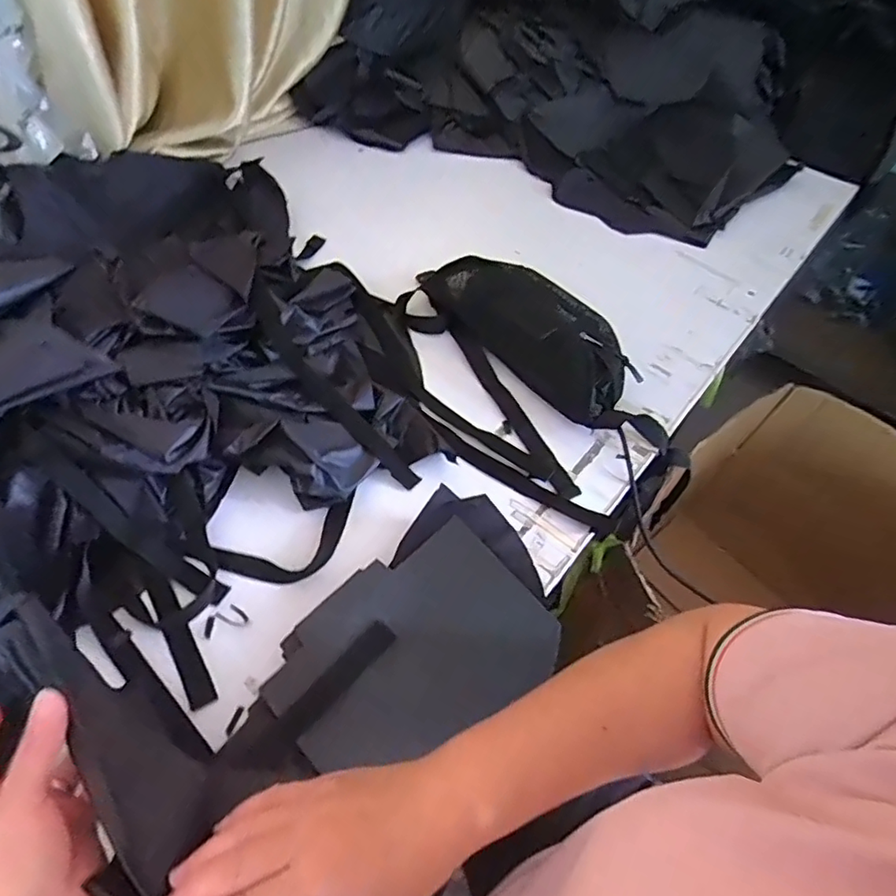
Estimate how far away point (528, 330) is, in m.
0.68
